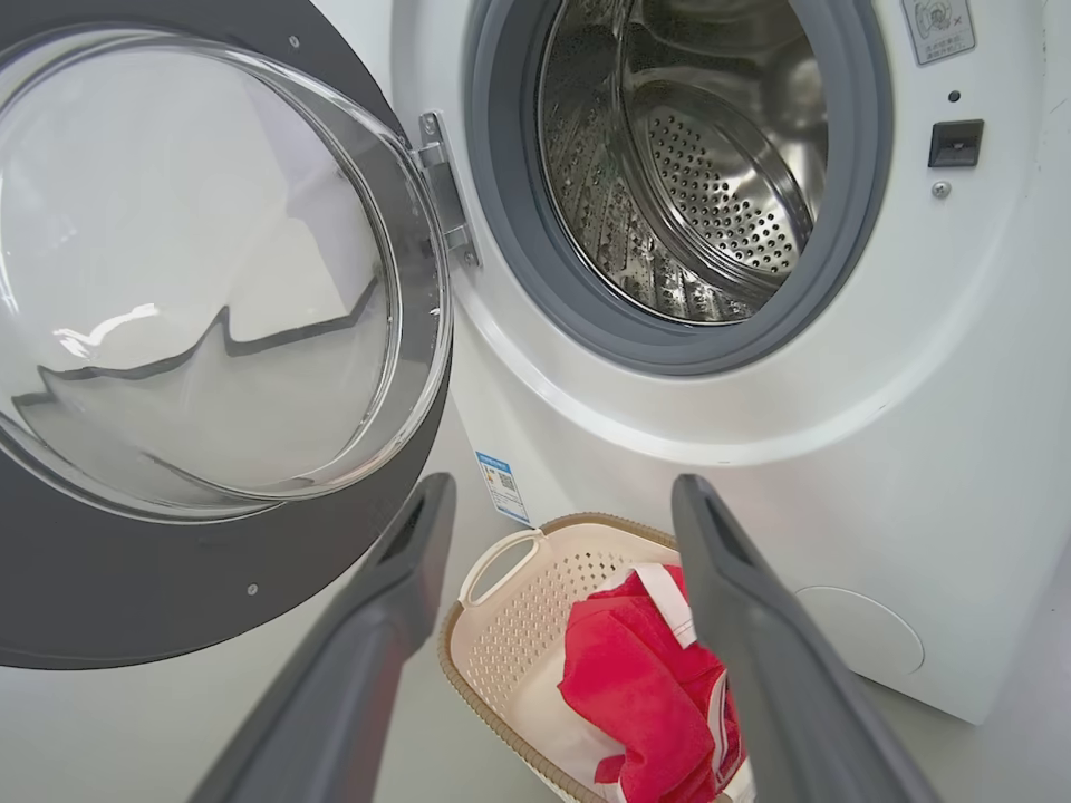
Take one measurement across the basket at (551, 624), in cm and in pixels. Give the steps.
Actual span: about 22.2 cm
Edge pixels: (514, 749), (585, 514)
Apparent span = sqrt((585 - 514)^2 + (749 - 514)^2) = 245 px
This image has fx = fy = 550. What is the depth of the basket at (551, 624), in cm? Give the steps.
Distance = focal length * actual span / apparent span = 550 * 22.2 / 245 = 49.8 cm
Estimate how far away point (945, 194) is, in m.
0.273
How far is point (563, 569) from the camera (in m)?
0.580
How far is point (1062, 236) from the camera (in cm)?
23.7
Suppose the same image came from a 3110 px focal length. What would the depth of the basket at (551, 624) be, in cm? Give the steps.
Distance = focal length * actual span / apparent span = 3110 * 22.2 / 245 = 281.8 cm
